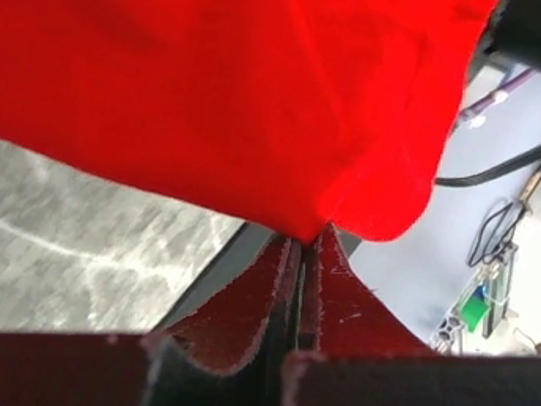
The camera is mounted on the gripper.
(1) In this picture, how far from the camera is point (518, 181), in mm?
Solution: Approx. 675 mm
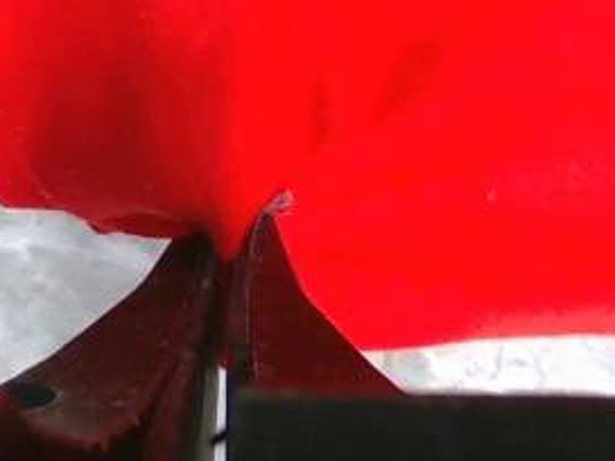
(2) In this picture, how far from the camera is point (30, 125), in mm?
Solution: Approx. 131 mm
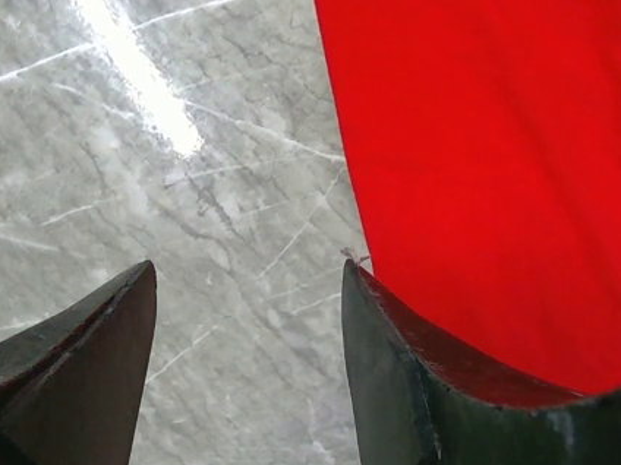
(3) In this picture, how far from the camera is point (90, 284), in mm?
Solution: Approx. 286 mm
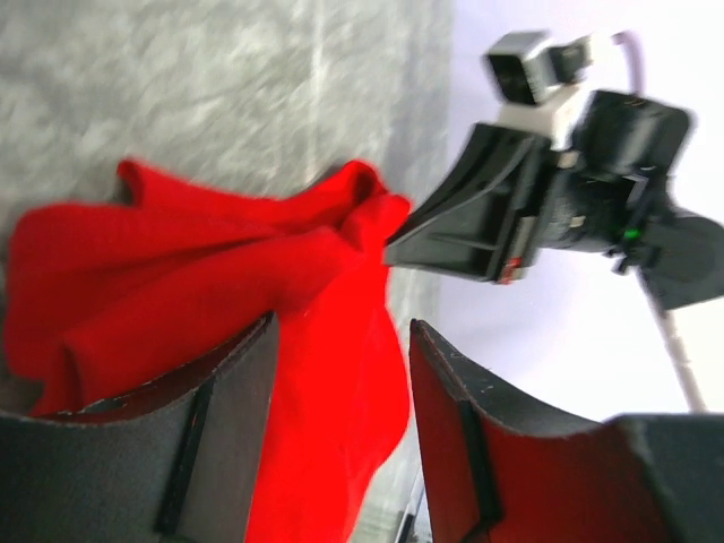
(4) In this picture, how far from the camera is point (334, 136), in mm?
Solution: Approx. 246 mm
